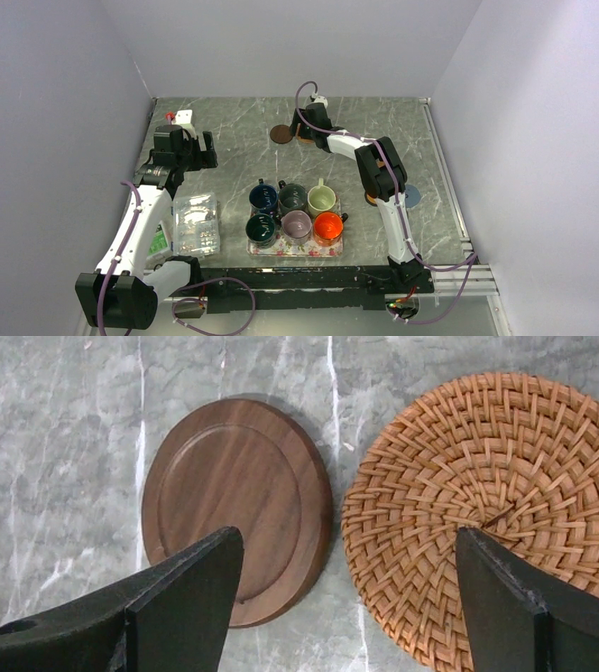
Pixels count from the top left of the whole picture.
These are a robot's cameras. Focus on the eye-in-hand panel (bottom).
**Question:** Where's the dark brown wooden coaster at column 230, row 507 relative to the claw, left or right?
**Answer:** Hmm, left.

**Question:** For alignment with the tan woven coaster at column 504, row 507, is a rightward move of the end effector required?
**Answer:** Yep

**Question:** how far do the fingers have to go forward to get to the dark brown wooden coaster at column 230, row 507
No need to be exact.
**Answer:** About 0.03 m, forward only.

